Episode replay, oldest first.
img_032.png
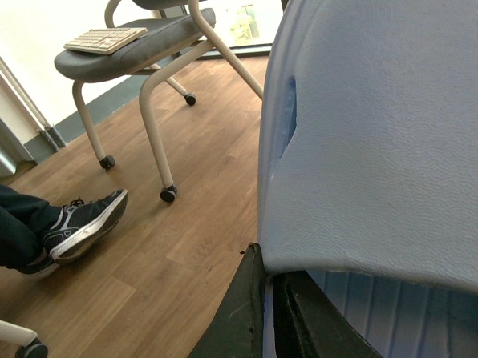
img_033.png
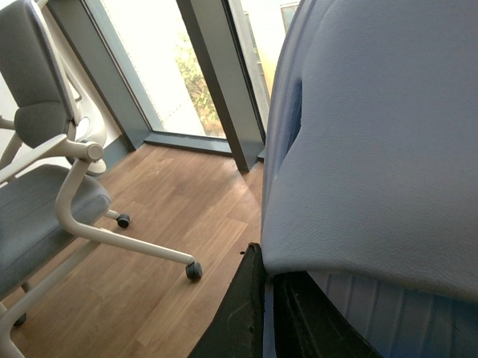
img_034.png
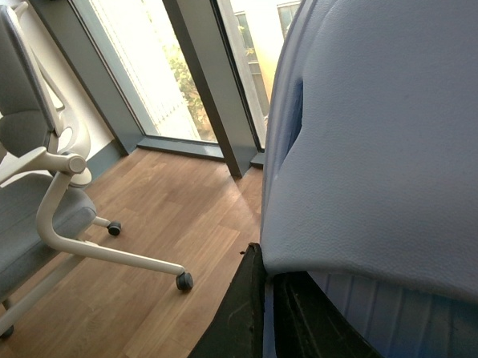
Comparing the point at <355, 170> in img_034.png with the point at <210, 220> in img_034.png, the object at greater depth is the point at <210, 220> in img_034.png.
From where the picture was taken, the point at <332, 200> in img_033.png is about 70 millimetres away.
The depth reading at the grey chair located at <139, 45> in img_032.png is 757 millimetres.
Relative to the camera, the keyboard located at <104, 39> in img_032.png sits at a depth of 815 millimetres.
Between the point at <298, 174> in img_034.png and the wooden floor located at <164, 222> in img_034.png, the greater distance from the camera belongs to the wooden floor located at <164, 222> in img_034.png.
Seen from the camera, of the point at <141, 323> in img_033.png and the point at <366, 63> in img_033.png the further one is the point at <141, 323> in img_033.png.
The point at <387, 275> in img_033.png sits 65 millimetres from the camera.
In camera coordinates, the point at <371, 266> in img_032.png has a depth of 64 millimetres.
